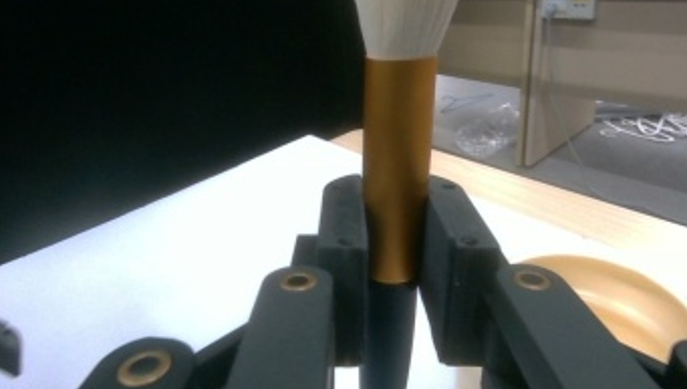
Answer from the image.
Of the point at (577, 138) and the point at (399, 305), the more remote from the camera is the point at (577, 138).
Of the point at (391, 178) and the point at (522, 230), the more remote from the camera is the point at (522, 230).
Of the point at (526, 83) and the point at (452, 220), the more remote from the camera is the point at (526, 83).
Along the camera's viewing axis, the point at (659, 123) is 2047 mm out.
